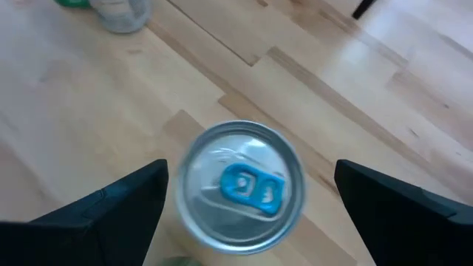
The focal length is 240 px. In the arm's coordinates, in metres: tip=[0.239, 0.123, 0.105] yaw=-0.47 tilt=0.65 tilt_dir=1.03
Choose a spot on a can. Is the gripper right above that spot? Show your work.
Can: at (240, 188)
Where the gripper would land: (258, 172)
Gap right in the image ≈ -0.008 m
Gap up in the image ≈ -0.008 m
Image right, in the arm's axes = (cos(yaw), sin(yaw)) = (cos(-0.47), sin(-0.47)) = (0.892, -0.453)
Image up, in the arm's axes = (-sin(yaw), cos(yaw)) = (0.453, 0.892)
Move = gap right × image right + gap up × image up = -0.008 × (0.892, -0.453) + (-0.008) × (0.453, 0.892) = (-0.011, -0.004) m
Target = tip + move = (0.239, 0.123) + (-0.011, -0.004) = (0.228, 0.119) m
Distance to move = √((-0.011)² + (-0.004)²) = 0.012 m
Lined up (within 0.02 m)? 0.012 < 0.02, so yes
